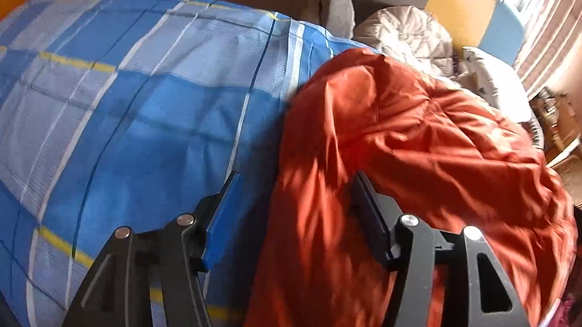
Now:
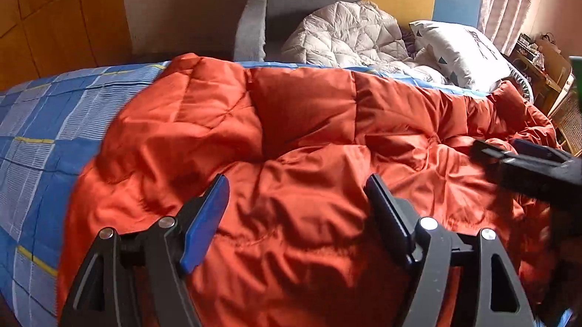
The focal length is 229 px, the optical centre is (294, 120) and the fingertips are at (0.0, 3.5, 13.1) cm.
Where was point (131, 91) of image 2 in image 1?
[245, 34]
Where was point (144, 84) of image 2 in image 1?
[260, 30]
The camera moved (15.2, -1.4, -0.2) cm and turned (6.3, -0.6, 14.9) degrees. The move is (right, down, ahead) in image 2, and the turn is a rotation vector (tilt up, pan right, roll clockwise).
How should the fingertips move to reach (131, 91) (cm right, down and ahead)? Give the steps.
Match in image 1: (245, 34)
Lens distortion: too large to triangulate
Depth by eye ~ 25.3 cm
Right of the camera ~ -22.3 cm
Down from the camera ~ -4.0 cm
From the fingertips = (right, down, depth) - fingertips = (-22.3, -4.0, 25.3) - (0.0, 3.5, 13.1) = (-22.3, -7.5, 12.2) cm
Between the fingers? no
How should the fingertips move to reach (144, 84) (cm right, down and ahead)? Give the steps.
Match in image 1: (260, 30)
Lens distortion: too large to triangulate
Depth by eye ~ 26.6 cm
Right of the camera ~ -21.1 cm
Down from the camera ~ -5.1 cm
From the fingertips = (right, down, depth) - fingertips = (-21.1, -5.1, 26.6) - (0.0, 3.5, 13.1) = (-21.1, -8.6, 13.5) cm
Between the fingers? no
